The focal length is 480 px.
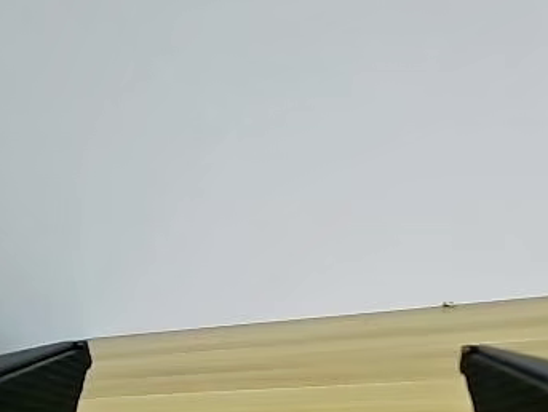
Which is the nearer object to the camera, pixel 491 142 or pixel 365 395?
pixel 365 395

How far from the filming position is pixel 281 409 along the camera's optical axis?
16.29 inches

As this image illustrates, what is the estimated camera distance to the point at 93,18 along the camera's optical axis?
0.787m

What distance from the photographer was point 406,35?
2.302 ft

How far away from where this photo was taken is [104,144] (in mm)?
802

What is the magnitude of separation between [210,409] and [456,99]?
516 millimetres

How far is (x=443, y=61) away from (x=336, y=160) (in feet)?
0.592

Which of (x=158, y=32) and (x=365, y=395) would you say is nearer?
(x=365, y=395)

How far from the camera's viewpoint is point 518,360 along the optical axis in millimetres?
77

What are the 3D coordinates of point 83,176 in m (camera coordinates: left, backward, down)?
(0.314, -0.814, -0.047)

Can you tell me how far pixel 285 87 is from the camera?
2.430 feet

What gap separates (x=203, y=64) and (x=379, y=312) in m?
0.454

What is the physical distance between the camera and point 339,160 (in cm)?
73.3

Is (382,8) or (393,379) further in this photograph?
(382,8)

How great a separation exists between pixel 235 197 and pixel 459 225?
0.331m

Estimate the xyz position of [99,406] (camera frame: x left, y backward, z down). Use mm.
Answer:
(185, -474, 209)

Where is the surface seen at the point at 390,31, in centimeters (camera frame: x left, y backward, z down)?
(-15.2, -70.5, -22.2)

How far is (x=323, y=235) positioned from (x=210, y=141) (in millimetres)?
225

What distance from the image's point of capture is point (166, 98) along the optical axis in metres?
0.777

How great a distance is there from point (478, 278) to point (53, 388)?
0.715 m

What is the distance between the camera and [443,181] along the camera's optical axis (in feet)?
2.313
